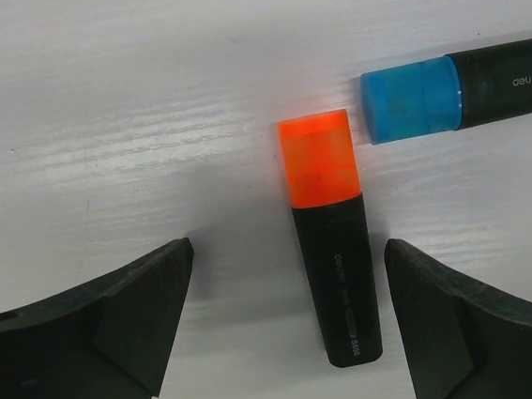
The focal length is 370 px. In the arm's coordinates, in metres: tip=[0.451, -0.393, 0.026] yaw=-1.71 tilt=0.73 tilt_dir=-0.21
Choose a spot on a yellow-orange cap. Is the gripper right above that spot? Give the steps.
Yellow-orange cap: pixel (322, 174)
Spot straight below the gripper: (288, 244)
Offset right in the picture ≈ 0.012 m
Offset up in the picture ≈ 0.030 m
Picture right, in the arm's axes = (cos(yaw), sin(yaw)) = (cos(-1.71), sin(-1.71)) = (-0.139, -0.990)
Picture up, in the arm's axes = (-sin(yaw), cos(yaw)) = (0.990, -0.139)
Move = offset right × picture right + offset up × picture up = 0.012 × (-0.139, -0.990) + 0.030 × (0.990, -0.139) = (0.028, -0.016) m
Goal = tip + move = (0.451, -0.393) + (0.028, -0.016) = (0.479, -0.409) m
Length of the move = √(0.028² + (-0.016)²) = 0.032 m
Lined up (within 0.02 m)? 0.032 ≥ 0.02, so no
